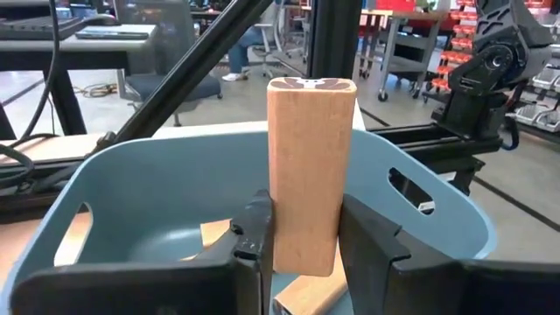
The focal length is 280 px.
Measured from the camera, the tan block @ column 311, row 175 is 4 in away.
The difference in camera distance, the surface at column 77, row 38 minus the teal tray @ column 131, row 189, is 20 in.
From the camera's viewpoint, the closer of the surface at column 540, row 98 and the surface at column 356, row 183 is the surface at column 356, row 183.
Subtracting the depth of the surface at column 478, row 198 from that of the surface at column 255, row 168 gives -57 in.
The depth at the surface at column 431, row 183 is 7 in.
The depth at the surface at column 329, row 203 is 4 in.
